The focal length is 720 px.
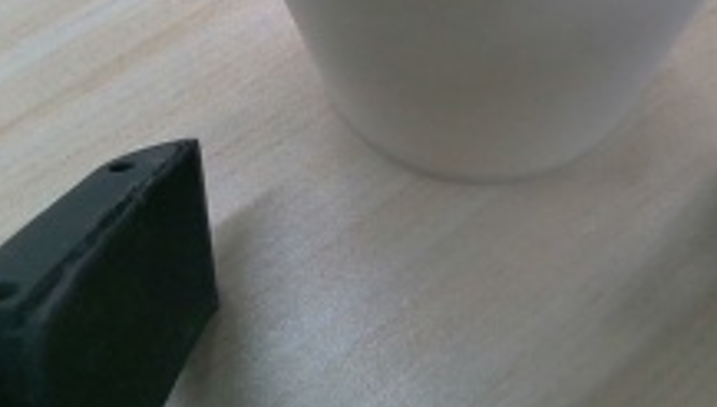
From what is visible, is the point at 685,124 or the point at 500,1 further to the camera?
the point at 685,124

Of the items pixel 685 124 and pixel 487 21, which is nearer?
pixel 487 21

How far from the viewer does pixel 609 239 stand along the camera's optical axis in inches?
4.09

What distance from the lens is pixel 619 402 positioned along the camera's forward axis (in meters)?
0.096

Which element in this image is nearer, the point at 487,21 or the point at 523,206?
the point at 487,21

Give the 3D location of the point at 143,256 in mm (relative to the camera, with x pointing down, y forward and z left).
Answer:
(5, 75, 21)

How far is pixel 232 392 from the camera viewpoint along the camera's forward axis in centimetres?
10.3

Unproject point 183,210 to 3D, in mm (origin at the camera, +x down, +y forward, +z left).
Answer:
(1, 83, 19)

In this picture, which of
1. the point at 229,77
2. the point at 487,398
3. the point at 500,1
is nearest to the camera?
the point at 500,1

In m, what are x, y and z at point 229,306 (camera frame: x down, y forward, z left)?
(0.014, 0.108, 0.018)

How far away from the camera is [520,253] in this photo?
0.344 feet

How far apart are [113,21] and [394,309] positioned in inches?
2.82

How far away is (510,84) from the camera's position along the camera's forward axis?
78 millimetres

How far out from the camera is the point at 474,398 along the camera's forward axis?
99mm

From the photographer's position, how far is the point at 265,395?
0.103 meters

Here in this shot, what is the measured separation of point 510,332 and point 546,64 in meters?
0.043

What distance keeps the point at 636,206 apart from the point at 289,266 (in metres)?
0.053

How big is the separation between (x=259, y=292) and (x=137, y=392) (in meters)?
0.035

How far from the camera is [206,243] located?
0.296 feet

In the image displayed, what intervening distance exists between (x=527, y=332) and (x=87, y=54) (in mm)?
86

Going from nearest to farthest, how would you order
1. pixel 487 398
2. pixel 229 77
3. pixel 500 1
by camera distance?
pixel 500 1, pixel 487 398, pixel 229 77

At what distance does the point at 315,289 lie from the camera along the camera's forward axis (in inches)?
4.22
